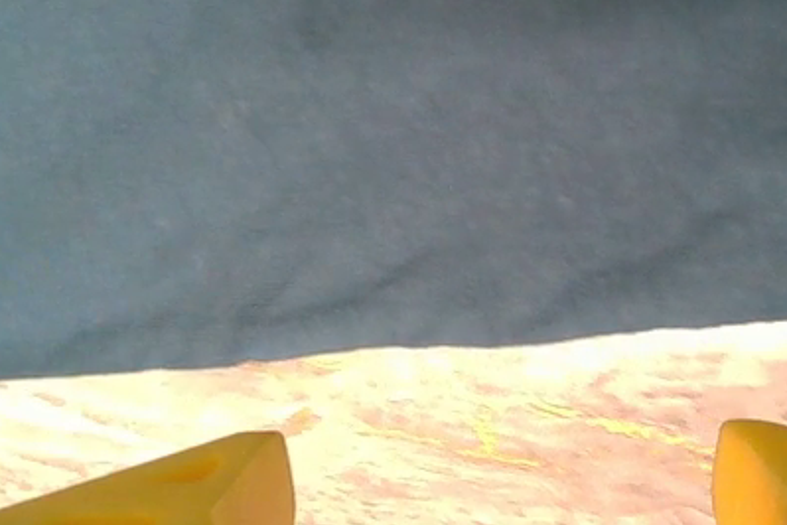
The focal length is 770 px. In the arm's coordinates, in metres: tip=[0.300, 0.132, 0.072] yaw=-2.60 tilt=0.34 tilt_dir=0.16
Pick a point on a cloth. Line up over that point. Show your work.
Cloth: at (300, 22)
Spot straight below the gripper: (595, 263)
Error right in the image ≈ -0.058 m
Error up in the image ≈ 0.044 m
Image right, in the arm's axes = (cos(yaw), sin(yaw)) = (cos(-2.60), sin(-2.60)) = (-0.857, -0.516)
Image up, in the arm's axes = (-sin(yaw), cos(yaw)) = (0.516, -0.857)
Move = error right × image right + error up × image up = -0.058 × (-0.857, -0.516) + 0.044 × (0.516, -0.857) = (0.072, -0.008) m
Target = tip + move = (0.300, 0.132) + (0.072, -0.008) = (0.372, 0.124) m
Distance to move = √(0.072² + (-0.008)²) = 0.072 m
Lined up to begin with (within 0.02 m)? 0.072 ≥ 0.02, so no
